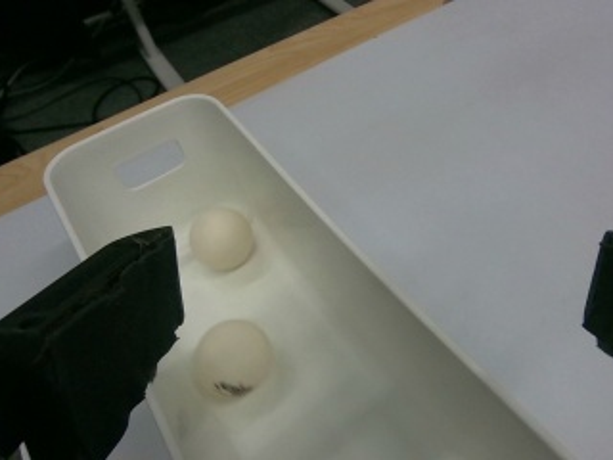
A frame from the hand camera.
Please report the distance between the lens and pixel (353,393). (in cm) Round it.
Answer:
22 cm
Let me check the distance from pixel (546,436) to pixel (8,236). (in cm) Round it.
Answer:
37 cm
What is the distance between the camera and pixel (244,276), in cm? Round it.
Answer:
28 cm
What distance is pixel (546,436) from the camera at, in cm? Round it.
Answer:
12 cm
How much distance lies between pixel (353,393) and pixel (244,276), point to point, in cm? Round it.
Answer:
10 cm
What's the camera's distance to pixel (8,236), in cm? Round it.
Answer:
33 cm
